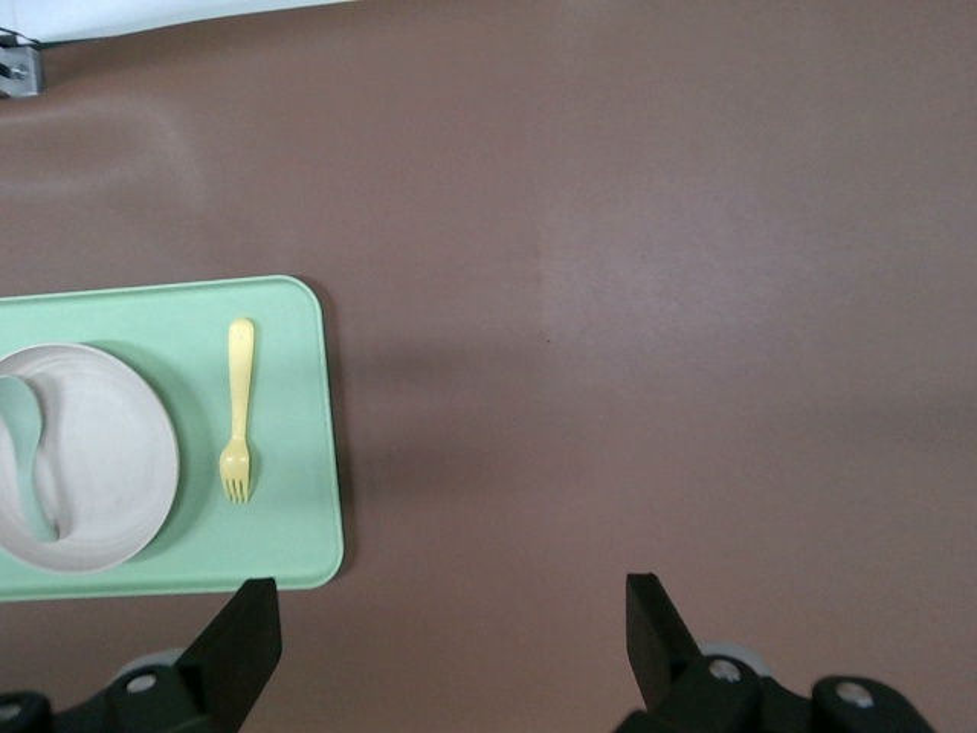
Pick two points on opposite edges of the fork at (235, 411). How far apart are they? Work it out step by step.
Physical size ≈ 15.6 cm
Opposite edges: (233, 501), (239, 319)
Size in pixels = sqrt((239 - 233)^2 + (501 - 319)^2) = 182 px
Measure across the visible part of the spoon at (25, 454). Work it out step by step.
Physical size ≈ 14.3 cm
Opposite edges: (15, 375), (37, 539)
Size in pixels = sqrt((37 - 15)^2 + (539 - 375)^2) = 165 px
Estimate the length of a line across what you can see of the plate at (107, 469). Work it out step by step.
Physical size ≈ 19.4 cm
Opposite edges: (89, 347), (89, 571)
Size in pixels = 571 - 347 = 224 px
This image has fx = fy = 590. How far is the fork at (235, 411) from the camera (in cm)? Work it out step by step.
Depth = focal length * physical size / size in pixels = 590 * 15.6 / 182 = 50.6 cm
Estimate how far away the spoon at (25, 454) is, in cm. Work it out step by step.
Depth = focal length * physical size / size in pixels = 590 * 14.3 / 165 = 51.1 cm
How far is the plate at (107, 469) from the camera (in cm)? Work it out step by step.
Depth = focal length * physical size / size in pixels = 590 * 19.4 / 224 = 51.1 cm
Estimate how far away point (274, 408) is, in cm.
49.9
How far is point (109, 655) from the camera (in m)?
0.53
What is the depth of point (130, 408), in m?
0.50
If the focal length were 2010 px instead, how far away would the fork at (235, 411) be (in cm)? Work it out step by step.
Depth = focal length * physical size / size in pixels = 2010 * 15.6 / 182 = 172.3 cm
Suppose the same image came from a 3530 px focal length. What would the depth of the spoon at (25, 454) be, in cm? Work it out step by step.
Depth = focal length * physical size / size in pixels = 3530 * 14.3 / 165 = 305.9 cm
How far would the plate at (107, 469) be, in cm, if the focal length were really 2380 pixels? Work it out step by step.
Depth = focal length * physical size / size in pixels = 2380 * 19.4 / 224 = 206.1 cm
